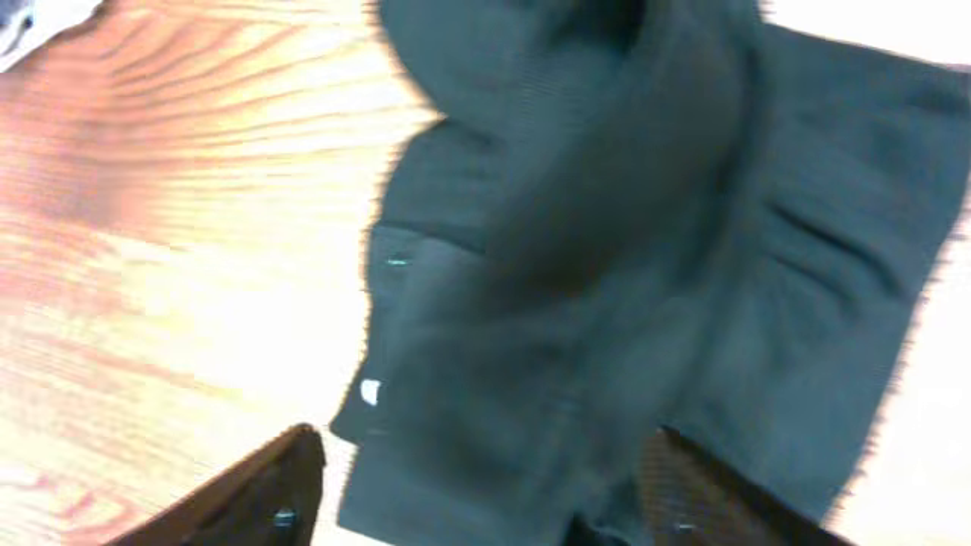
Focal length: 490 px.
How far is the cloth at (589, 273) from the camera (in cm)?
18.4
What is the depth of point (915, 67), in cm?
18.0
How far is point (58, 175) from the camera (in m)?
0.292
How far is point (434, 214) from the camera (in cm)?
18.2
